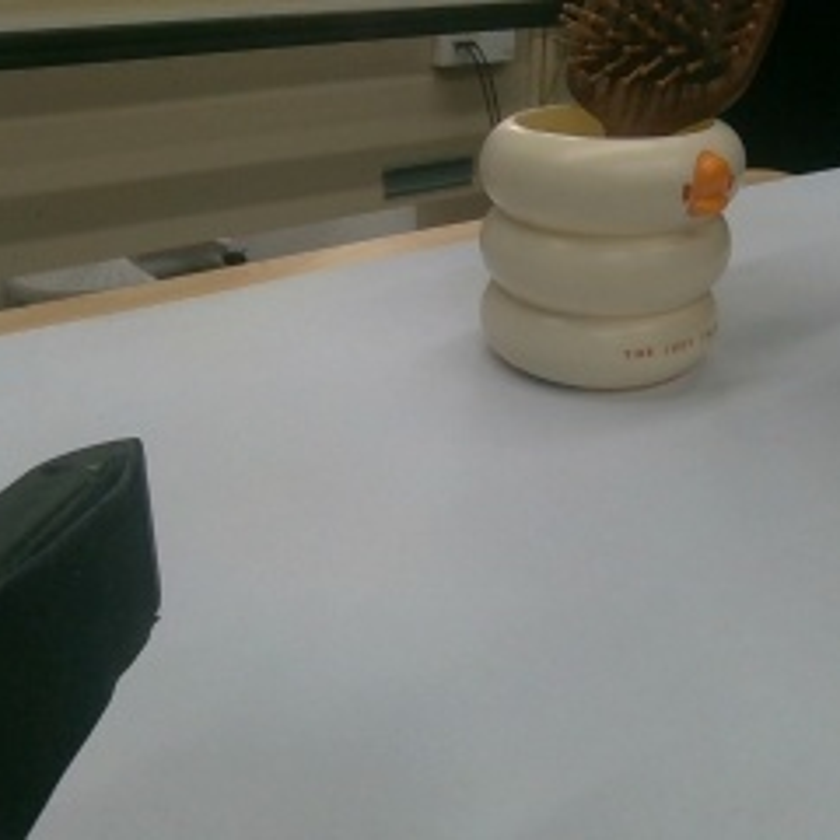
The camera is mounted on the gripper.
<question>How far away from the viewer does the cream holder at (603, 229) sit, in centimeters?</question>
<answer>The depth is 27.2 cm.</answer>
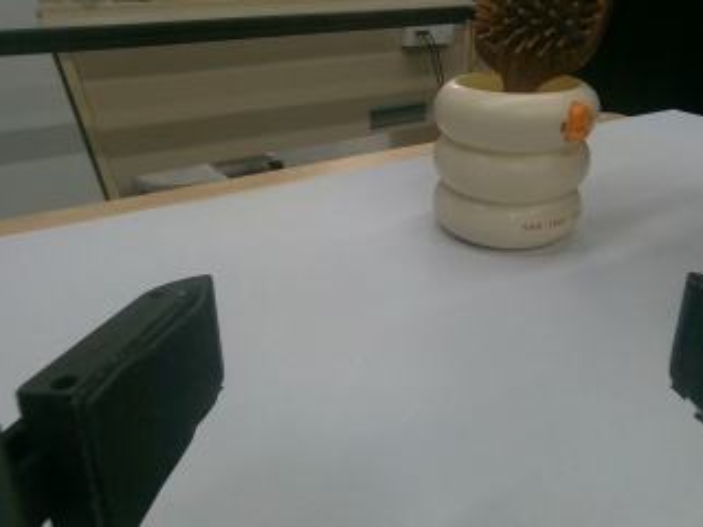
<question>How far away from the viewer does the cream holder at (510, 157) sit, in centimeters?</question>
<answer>The depth is 27.9 cm.</answer>
